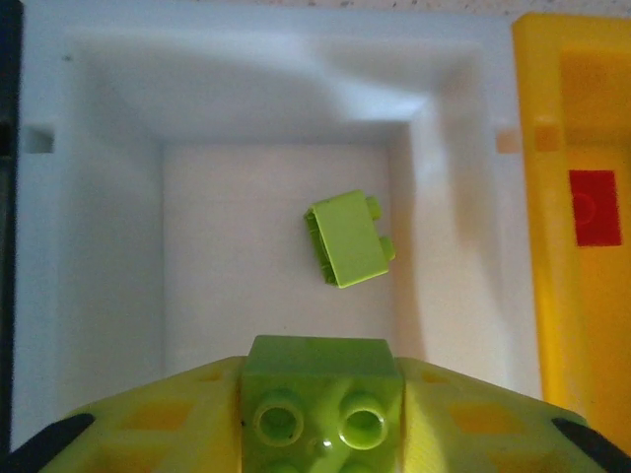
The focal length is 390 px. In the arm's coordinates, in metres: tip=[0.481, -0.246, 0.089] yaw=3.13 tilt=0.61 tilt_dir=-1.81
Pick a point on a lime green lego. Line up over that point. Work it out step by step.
Lime green lego: pixel (320, 378)
Going straight down, the gripper lands at: (320, 376)
Offset right in the image ~ -0.003 m
Offset up in the image ~ 0.004 m
Image right, in the arm's axes = (cos(yaw), sin(yaw)) = (cos(3.13), sin(3.13)) = (-1.000, 0.012)
Image up, in the arm's axes = (-sin(yaw), cos(yaw)) = (-0.012, -1.000)
Move = offset right * image right + offset up * image up = -0.003 * (-1.000, 0.012) + 0.004 * (-0.012, -1.000) = (0.003, -0.004) m
Goal = tip + move = (0.481, -0.246) + (0.003, -0.004) = (0.484, -0.250) m
Length of the move = sqrt(0.003**2 + (-0.004)**2) = 0.005 m
Lined up before moving (within 0.02 m)? 0.005 < 0.02, so yes
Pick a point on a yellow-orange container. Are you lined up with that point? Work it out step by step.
Yellow-orange container: pixel (552, 297)
Going straight down, the gripper lands at: (320, 376)
Offset right in the image ~ 0.056 m
Offset up in the image ~ 0.020 m
Image right, in the arm's axes = (cos(yaw), sin(yaw)) = (cos(3.13), sin(3.13)) = (-1.000, 0.012)
Image up, in the arm's axes = (-sin(yaw), cos(yaw)) = (-0.012, -1.000)
Move = offset right * image right + offset up * image up = 0.056 * (-1.000, 0.012) + 0.020 * (-0.012, -1.000) = (-0.056, -0.019) m
Goal = tip + move = (0.481, -0.246) + (-0.056, -0.019) = (0.425, -0.265) m
Length of the move = sqrt((-0.056)**2 + (-0.019)**2) = 0.059 m
Lined up (within 0.02 m)? 0.059 >= 0.02, so no
